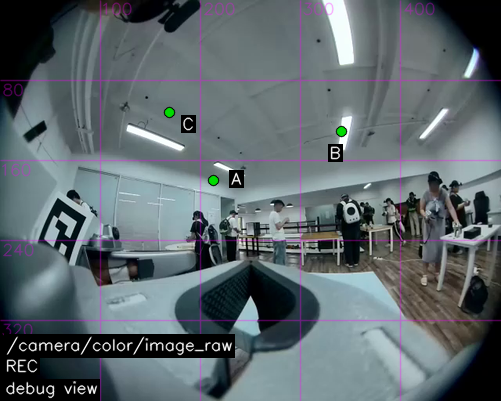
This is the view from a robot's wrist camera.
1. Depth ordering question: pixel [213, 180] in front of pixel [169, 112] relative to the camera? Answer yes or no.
No
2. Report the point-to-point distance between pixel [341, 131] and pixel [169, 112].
About 12.0 feet
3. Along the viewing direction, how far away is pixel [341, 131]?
About 5.7 feet
